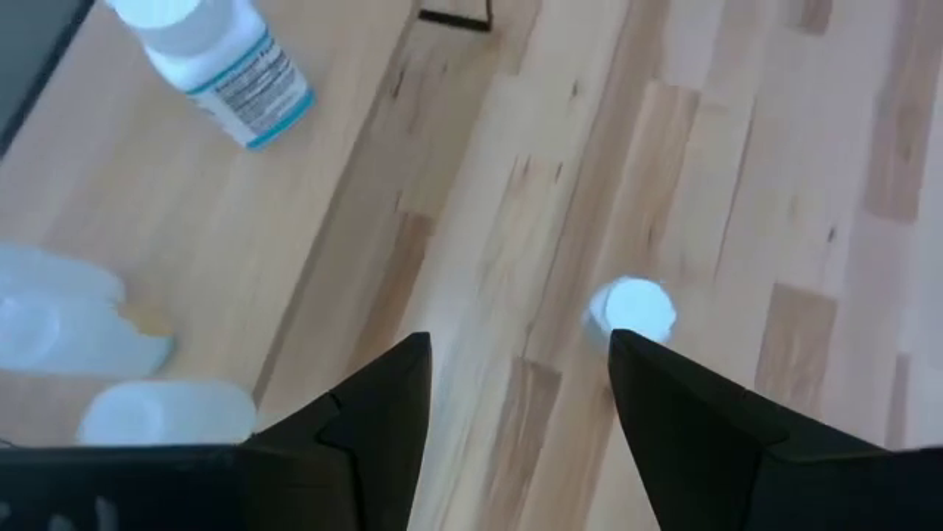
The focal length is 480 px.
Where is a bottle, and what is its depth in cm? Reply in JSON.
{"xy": [145, 413], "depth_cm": 17.4}
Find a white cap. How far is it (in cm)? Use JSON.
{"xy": [179, 27], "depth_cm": 18.5}
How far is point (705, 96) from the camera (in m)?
0.406
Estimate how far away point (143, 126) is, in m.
0.265
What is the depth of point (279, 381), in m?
0.378
